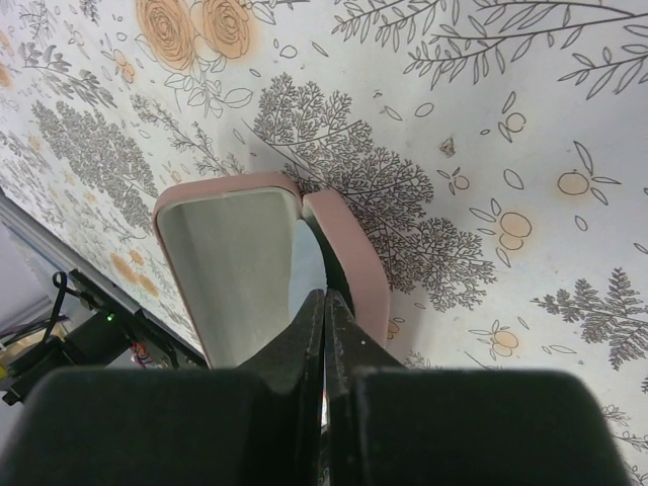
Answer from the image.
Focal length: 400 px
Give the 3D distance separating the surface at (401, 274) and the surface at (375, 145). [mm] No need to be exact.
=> 65 millimeters
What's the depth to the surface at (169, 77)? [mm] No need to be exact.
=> 204 millimeters
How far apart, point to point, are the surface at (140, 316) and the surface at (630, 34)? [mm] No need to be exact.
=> 522 millimeters
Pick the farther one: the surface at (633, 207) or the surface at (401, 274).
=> the surface at (401, 274)
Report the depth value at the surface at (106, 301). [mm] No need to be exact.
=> 513 millimeters
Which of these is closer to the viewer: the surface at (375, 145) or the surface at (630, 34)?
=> the surface at (630, 34)
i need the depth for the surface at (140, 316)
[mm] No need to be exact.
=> 494 millimeters
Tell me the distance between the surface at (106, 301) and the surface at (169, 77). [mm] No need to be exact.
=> 403 millimeters
